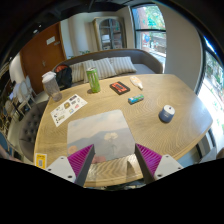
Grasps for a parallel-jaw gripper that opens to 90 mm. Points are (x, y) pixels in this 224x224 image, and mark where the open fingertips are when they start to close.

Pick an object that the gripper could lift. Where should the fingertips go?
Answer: [[160, 109], [173, 120]]

